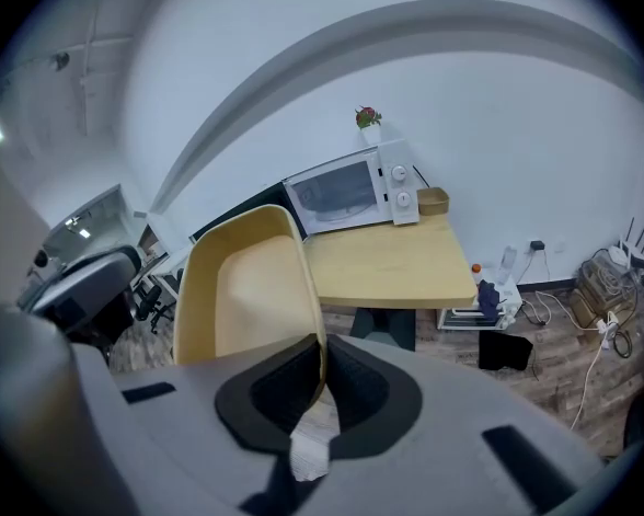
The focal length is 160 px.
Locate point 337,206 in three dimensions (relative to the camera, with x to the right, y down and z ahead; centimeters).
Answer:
(6.5, -20.9, 65.0)

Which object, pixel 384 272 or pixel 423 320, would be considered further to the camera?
pixel 423 320

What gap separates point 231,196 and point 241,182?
0.19 m

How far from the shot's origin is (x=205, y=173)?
3.604 feet

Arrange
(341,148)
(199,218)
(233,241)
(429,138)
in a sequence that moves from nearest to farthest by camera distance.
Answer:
(233,241), (429,138), (341,148), (199,218)

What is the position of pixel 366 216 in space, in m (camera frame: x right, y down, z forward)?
(0.156, -0.146, 0.558)

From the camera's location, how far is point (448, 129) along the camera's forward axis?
473 millimetres

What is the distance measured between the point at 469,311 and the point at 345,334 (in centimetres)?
76.8

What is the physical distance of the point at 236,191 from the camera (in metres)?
1.09

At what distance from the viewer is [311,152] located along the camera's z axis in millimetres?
753

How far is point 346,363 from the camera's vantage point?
8.0 cm

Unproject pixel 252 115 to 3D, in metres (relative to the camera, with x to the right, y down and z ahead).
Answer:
(-0.391, -0.801, 0.710)

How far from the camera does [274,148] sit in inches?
31.47

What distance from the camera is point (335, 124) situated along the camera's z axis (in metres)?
0.63

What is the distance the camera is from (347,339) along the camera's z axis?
9.6cm

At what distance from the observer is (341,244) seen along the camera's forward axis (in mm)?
556

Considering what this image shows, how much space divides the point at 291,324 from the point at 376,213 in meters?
0.50

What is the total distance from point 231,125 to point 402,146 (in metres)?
1.03

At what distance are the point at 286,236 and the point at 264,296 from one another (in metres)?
0.07

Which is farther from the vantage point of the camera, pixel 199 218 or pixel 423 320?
pixel 199 218

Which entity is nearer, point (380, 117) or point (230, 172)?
point (380, 117)

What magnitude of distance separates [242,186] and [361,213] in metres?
0.91

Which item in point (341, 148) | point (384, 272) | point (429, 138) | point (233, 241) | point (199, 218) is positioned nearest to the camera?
point (233, 241)
